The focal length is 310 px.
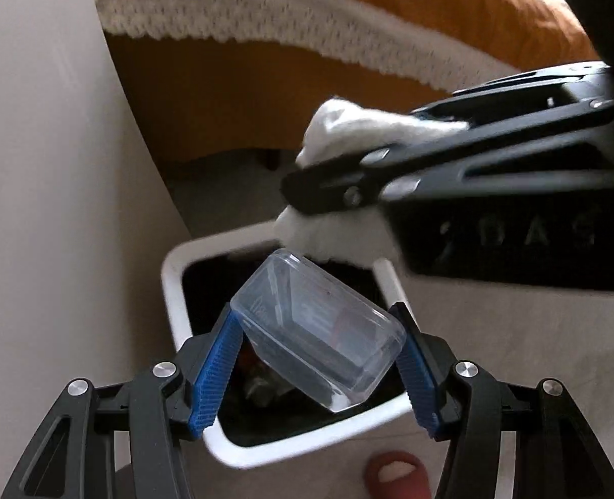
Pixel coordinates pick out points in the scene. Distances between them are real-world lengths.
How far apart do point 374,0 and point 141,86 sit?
310 millimetres

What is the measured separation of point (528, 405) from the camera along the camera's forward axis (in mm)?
58

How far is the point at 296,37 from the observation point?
0.898 feet

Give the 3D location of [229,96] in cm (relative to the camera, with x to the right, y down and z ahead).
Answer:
(-10.5, -20.5, 37.5)

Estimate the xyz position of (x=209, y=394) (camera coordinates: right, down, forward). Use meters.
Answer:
(-0.027, 0.040, 0.076)

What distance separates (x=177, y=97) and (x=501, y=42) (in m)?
0.435

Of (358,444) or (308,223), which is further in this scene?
(358,444)

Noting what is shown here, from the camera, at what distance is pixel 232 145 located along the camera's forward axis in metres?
0.497

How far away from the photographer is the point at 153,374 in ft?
0.232

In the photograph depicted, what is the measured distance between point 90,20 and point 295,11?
0.201 m

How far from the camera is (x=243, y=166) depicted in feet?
2.138

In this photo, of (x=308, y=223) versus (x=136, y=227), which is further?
(x=136, y=227)

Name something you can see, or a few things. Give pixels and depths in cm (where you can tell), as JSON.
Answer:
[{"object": "white bin", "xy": [190, 301], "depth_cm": 27.1}, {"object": "clear plastic box", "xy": [316, 332]}]

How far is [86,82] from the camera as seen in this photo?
0.154m

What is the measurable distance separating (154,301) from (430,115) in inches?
13.70

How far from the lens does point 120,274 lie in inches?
9.92

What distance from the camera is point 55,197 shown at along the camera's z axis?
0.485 feet

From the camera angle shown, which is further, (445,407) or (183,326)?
(183,326)
